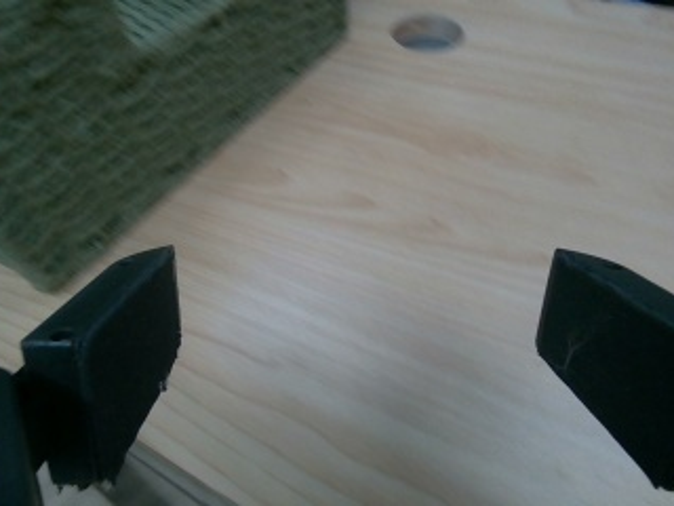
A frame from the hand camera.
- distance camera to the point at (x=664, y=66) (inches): 11
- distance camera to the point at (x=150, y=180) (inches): 9
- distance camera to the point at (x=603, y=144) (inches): 10
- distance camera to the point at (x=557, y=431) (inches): 6
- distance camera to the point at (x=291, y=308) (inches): 8
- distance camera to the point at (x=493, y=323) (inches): 7
